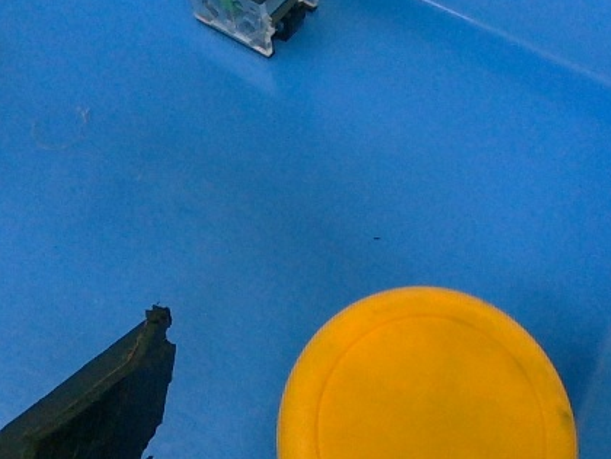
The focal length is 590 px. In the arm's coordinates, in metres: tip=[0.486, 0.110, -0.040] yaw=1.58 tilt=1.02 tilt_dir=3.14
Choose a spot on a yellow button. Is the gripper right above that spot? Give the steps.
Yellow button: pixel (425, 414)
Where the gripper would land: (406, 342)
Error right in the image ≈ 0.000 m
Error up in the image ≈ -0.015 m
Image right, in the arm's axes = (cos(yaw), sin(yaw)) = (cos(1.58), sin(1.58)) = (-0.009, 1.000)
Image up, in the arm's axes = (-sin(yaw), cos(yaw)) = (-1.000, -0.009)
Move = error right × image right + error up × image up = 0.000 × (-0.009, 1.000) + (-0.015) × (-1.000, -0.009) = (0.015, 0.000) m
Goal = tip + move = (0.486, 0.110) + (0.015, 0.000) = (0.501, 0.110) m
Length of the move = √(0.015² + 0.000²) = 0.015 m
Lined up (within 0.02 m)? 0.015 < 0.02, so yes
